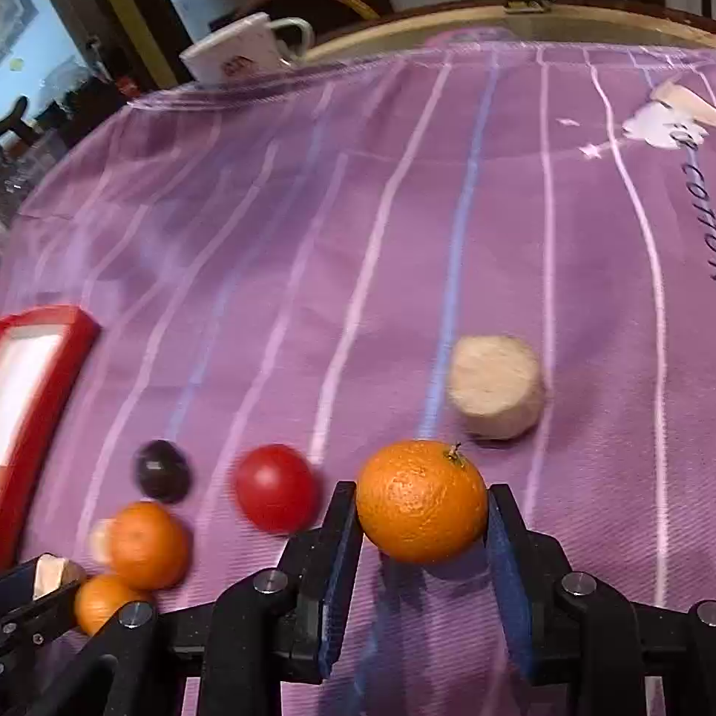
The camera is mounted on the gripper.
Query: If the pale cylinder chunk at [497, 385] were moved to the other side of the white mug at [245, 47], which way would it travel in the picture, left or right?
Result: Left.
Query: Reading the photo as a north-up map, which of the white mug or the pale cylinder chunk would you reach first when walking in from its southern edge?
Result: The pale cylinder chunk.
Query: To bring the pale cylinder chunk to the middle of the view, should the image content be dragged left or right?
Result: Left.
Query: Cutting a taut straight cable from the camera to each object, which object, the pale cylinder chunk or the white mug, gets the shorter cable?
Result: The pale cylinder chunk.
